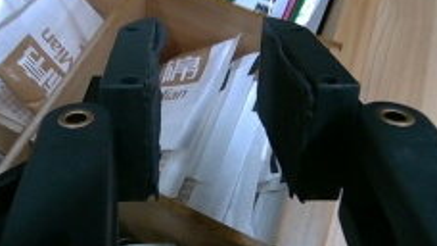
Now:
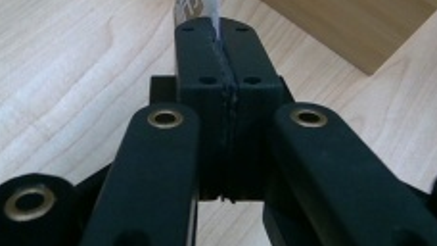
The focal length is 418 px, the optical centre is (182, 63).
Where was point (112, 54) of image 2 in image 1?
out of view
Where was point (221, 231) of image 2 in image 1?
out of view
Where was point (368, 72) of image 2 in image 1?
out of view
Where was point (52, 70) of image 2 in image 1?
out of view
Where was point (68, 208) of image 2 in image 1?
on the gripper
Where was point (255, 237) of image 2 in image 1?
out of view
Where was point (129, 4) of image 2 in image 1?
out of view
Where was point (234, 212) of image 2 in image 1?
out of view
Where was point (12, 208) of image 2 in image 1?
on the gripper
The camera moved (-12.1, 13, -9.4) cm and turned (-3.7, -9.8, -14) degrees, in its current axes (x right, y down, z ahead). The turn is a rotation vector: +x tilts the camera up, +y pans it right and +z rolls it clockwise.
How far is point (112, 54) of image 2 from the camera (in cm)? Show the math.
Match in image 1: out of view, so can't triangulate
Depth by eye ~ 21.6 cm
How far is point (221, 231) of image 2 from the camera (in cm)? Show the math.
Match in image 1: out of view, so can't triangulate
Depth by eye ~ 17.8 cm
